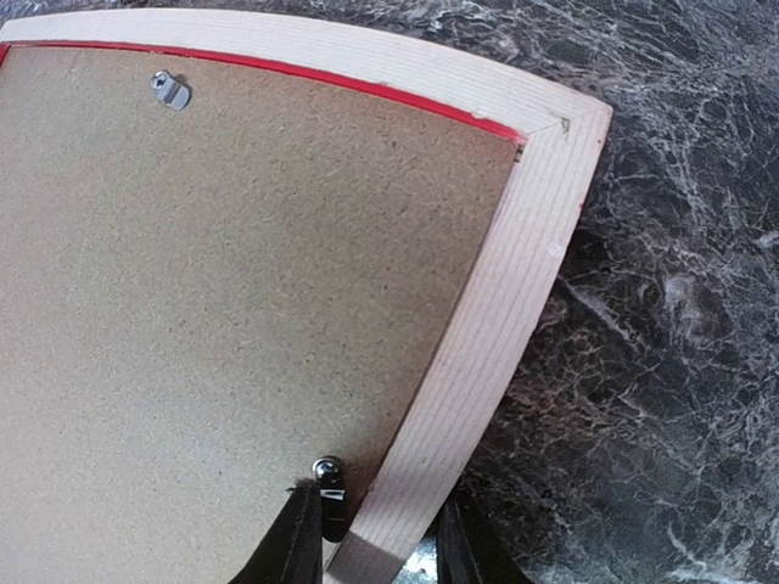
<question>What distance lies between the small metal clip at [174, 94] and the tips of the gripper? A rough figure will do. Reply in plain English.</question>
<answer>The small metal clip at [174, 94] is located 13 cm from the end effector's fingertips.</answer>
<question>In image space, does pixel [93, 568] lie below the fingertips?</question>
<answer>Yes.</answer>
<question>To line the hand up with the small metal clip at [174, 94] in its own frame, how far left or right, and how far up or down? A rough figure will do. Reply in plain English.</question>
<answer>The in-plane displacement from the gripper axis to the small metal clip at [174, 94] amounts to 6 cm to the left and 10 cm up.</answer>
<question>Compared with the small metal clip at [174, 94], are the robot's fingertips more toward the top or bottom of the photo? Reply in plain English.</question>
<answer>The robot's fingertips are closer to the bottom edge than the small metal clip at [174, 94].</answer>
